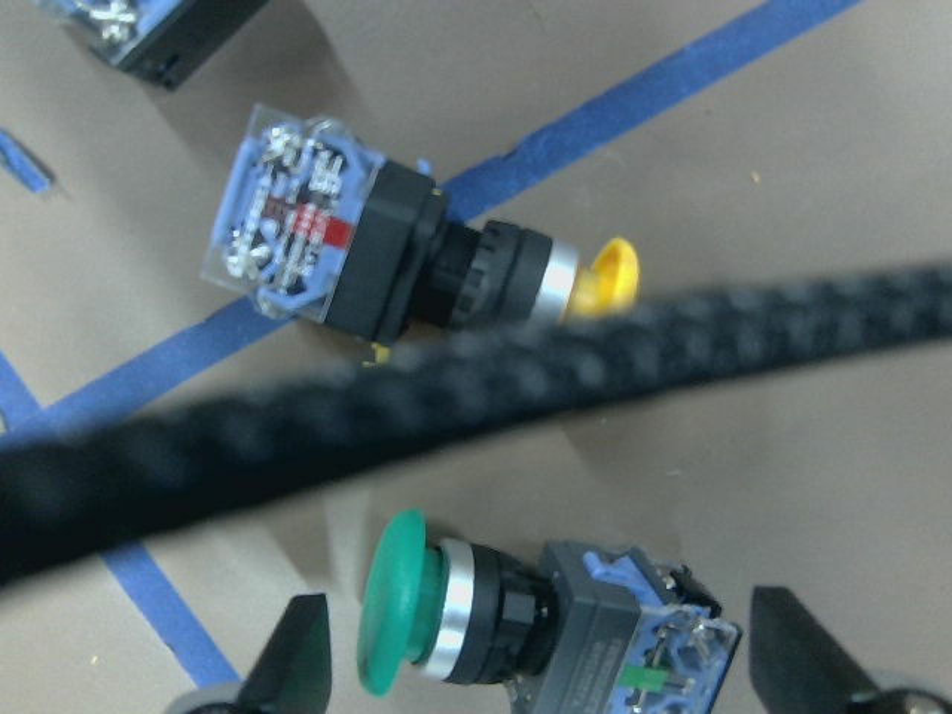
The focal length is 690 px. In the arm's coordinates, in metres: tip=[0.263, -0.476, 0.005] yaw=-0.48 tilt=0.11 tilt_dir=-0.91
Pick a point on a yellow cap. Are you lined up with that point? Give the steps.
Yellow cap: at (606, 289)
Spot straight below the gripper: (533, 607)
Gap right in the picture ≈ 0.012 m
Gap up in the picture ≈ 0.075 m
Picture right, in the arm's axes = (cos(yaw), sin(yaw)) = (cos(-0.48), sin(-0.48)) = (0.887, -0.462)
Picture up, in the arm's axes = (-sin(yaw), cos(yaw)) = (0.462, 0.887)
Move = gap right · picture right + gap up · picture up = 0.012 · (0.887, -0.462) + 0.075 · (0.462, 0.887) = (0.045, 0.061) m
New position = tip + move = (0.263, -0.476) + (0.045, 0.061) = (0.308, -0.415) m
Distance to move = √(0.045² + 0.061²) = 0.076 m
Lined up (within 0.02 m)? 0.076 ≥ 0.02, so no
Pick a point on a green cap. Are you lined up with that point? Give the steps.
Green cap: at (405, 591)
Spot straight below the gripper: (533, 607)
Gap right in the picture ≈ -0.028 m
Gap up in the picture ≈ 0.016 m
Picture right, in the arm's axes = (cos(yaw), sin(yaw)) = (cos(-0.48), sin(-0.48)) = (0.887, -0.462)
Picture up, in the arm's axes = (-sin(yaw), cos(yaw)) = (0.462, 0.887)
Move = gap right · picture right + gap up · picture up = -0.028 · (0.887, -0.462) + 0.016 · (0.462, 0.887) = (-0.017, 0.027) m
New position = tip + move = (0.263, -0.476) + (-0.017, 0.027) = (0.246, -0.449) m
Distance to move = √((-0.017)² + 0.027²) = 0.032 m
Lined up (within 0.02 m)? 0.032 ≥ 0.02, so no
